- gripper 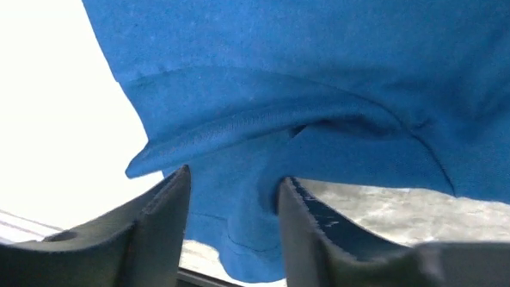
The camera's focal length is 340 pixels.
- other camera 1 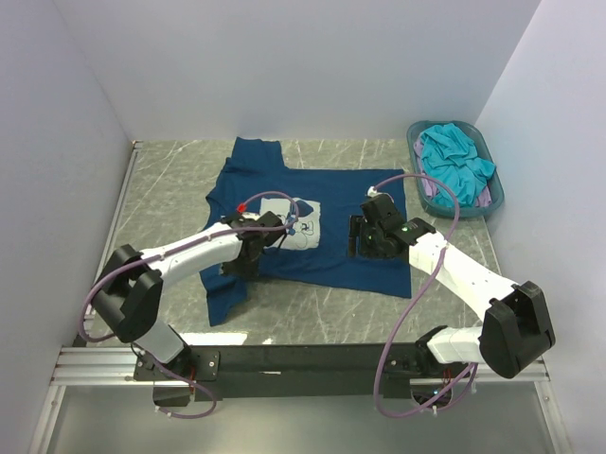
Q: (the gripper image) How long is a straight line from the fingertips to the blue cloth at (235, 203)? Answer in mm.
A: Something like 86 millimetres.
